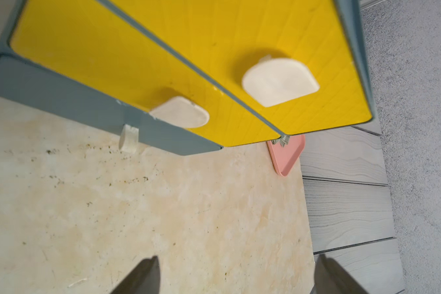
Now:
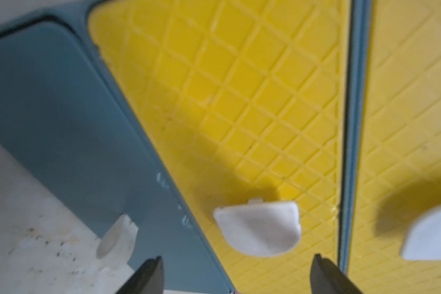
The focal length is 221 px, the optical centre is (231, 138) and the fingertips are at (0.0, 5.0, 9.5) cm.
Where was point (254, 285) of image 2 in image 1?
[228, 140]
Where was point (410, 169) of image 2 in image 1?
[222, 57]
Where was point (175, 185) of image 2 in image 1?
[127, 103]
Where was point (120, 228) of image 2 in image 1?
[125, 132]
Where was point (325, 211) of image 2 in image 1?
[213, 91]
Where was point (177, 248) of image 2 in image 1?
[165, 134]
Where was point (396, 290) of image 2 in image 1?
[308, 121]
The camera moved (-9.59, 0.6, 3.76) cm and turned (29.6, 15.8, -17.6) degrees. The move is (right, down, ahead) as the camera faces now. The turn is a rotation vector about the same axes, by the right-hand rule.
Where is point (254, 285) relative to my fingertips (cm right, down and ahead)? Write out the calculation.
In image 1: (228, 140)
Lens distortion: small
With the camera's turn undone = (228, 140) rotated by (-29.6, -15.8, 17.6) degrees = (138, 256)
Disparity in x = 138 − 254 = -116 px
Pixels from centre = 138 − 231 = -93 px
Depth = (focal length × move right − pixels from centre × move ahead) ÷ disparity = (221 × (-9.59) − (-93) × 3.76) ÷ (-116) = (-2119.39 − (-349.68)) ÷ (-116) = -1769.71 ÷ (-116) = 15.3 cm
Right of the camera ≈ 1.6 cm
Down from the camera ≈ 9.5 cm
From the fingertips = (right, down, depth) − fingertips = (1.6, 9.5, 15.3) − (0.0, 5.0, 9.5) = (1.6, 4.5, 5.8) cm
Would closing now pinch that exact spot? no
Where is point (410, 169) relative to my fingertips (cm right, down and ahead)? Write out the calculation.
In image 1: (222, 57)
Lens distortion: small
With the camera's turn undone = (222, 57) rotated by (-29.6, -15.8, 17.6) degrees = (168, 164)
Disparity in x = 168 − 410 = -242 px
Pixels from centre = 168 − 231 = -63 px
Depth = (focal length × move right − pixels from centre × move ahead) ÷ disparity = (221 × (-9.59) − (-63) × 3.76) ÷ (-242) = (-2119.39 − (-236.88)) ÷ (-242) = -1882.51 ÷ (-242) = 7.8 cm
Right of the camera = (x − centre x) × depth ÷ focal length = (410 − 231) × 7.8 ÷ 221 = 6.3 cm
Down from the camera = (y − centre y) × depth ÷ focal length = (169 − 138) × 7.8 ÷ 221 = 1.1 cm
From the fingertips = (right, down, depth) − fingertips = (6.3, 1.1, 7.8) − (0.0, 5.0, 9.5) = (6.3, -3.9, -1.7) cm
Would closing now pinch that exact spot? no
